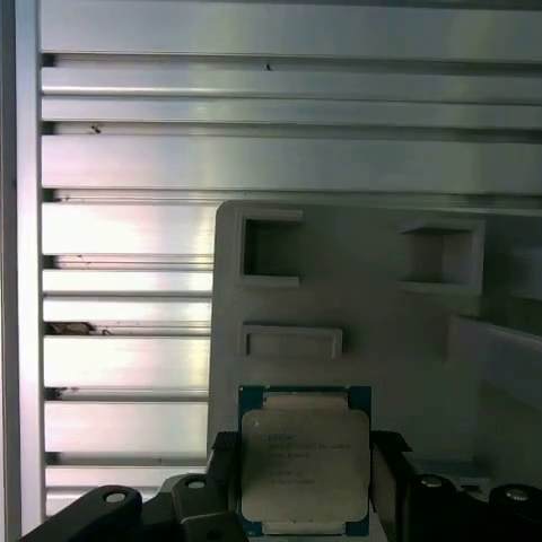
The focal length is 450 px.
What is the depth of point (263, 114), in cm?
26.4
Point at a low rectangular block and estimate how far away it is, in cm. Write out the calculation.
Position in the image: (293, 342)
Edges: (243, 340), (341, 344)
Size in pixels = √((341 - 243)² + (344 - 340)²) = 98 px
Real size ≈ 5.5 cm
Distance = focal length × real size / size in pixels = 450 × 5.5 / 98 = 25.3 cm
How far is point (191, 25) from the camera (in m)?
0.26
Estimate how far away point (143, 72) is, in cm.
26.2
